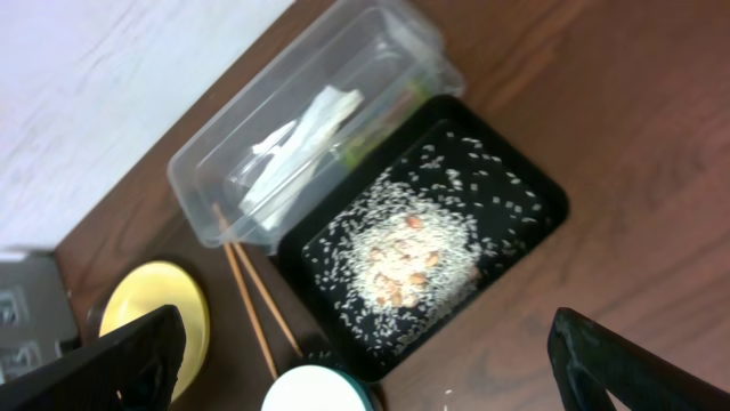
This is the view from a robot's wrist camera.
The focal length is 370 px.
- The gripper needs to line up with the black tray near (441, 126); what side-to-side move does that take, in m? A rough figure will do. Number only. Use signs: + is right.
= +0.09
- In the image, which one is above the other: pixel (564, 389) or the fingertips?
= the fingertips
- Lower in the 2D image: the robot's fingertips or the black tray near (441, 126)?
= the robot's fingertips
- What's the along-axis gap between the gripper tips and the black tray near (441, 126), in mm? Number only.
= 358
